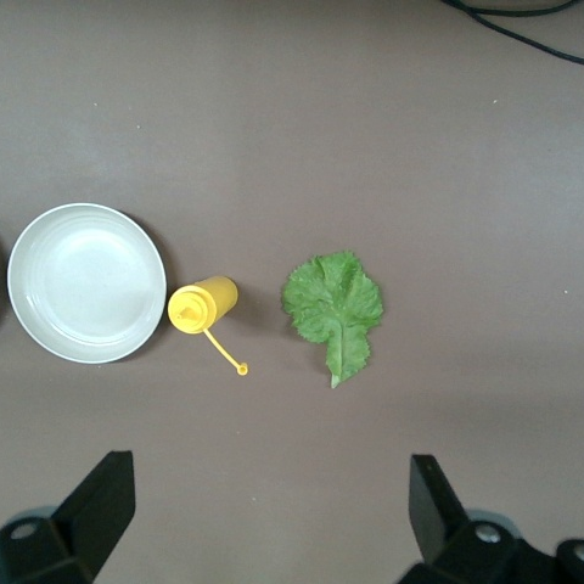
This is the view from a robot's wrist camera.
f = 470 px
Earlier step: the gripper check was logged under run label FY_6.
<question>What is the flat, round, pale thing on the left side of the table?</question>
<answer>It is a plate.</answer>
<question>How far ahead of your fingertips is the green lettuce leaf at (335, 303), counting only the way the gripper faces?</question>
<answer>Approx. 41.8 centimetres.</answer>
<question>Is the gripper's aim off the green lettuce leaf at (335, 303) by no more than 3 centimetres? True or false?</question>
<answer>False</answer>
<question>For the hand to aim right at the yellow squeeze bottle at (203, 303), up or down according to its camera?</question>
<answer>Go up.</answer>
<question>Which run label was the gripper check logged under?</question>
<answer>FY_6</answer>
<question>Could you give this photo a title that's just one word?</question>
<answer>Tabletop</answer>
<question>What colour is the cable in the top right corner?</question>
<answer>The cable is black.</answer>
